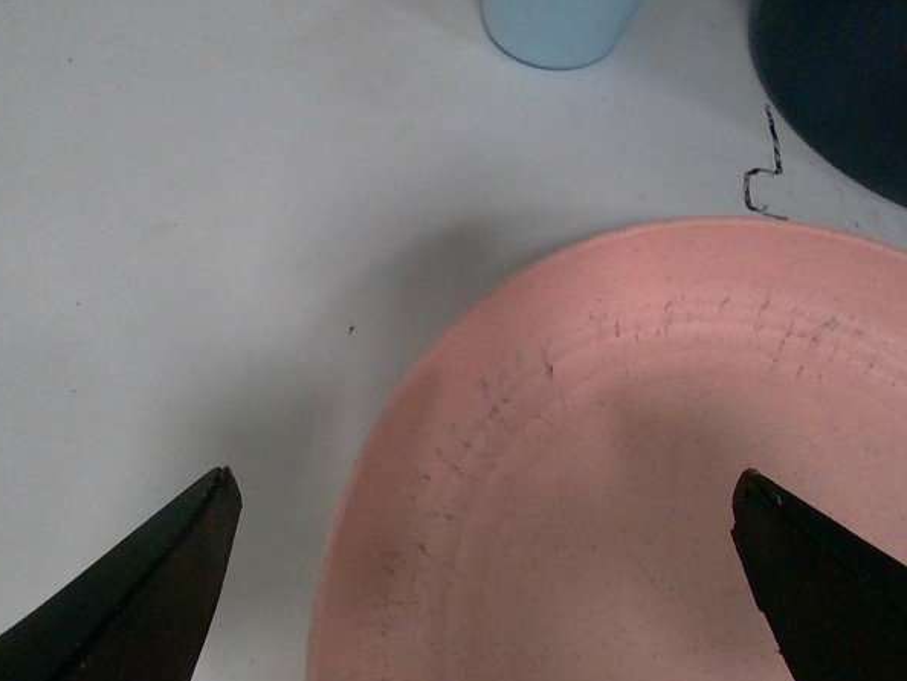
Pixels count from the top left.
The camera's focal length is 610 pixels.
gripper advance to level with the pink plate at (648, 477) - 5cm
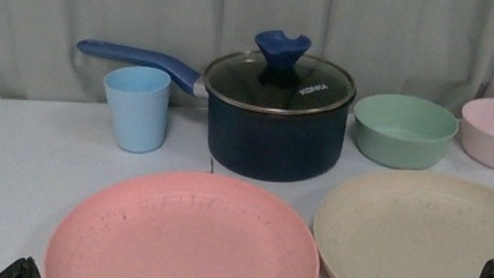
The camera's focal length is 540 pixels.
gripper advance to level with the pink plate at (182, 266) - 28cm
